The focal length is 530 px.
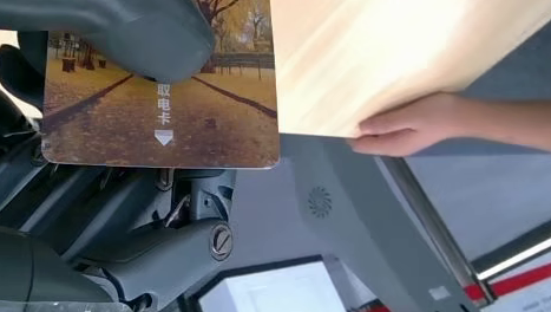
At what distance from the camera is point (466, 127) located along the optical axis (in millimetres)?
658

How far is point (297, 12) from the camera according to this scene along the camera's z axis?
40.9 centimetres

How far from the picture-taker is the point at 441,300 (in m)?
1.442

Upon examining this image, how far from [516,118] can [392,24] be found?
246 mm

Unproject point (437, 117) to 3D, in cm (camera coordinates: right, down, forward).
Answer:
(18.7, -4.7, 65.4)

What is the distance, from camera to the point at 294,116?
1.904 feet

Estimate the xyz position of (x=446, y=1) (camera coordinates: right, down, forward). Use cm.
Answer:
(14.7, -13.5, 47.8)

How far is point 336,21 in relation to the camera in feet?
1.446

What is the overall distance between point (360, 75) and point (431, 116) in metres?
0.149

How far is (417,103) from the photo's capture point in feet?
2.147

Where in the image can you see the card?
(234,25)

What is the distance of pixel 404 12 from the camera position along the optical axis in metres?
0.468

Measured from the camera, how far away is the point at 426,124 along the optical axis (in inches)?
25.93
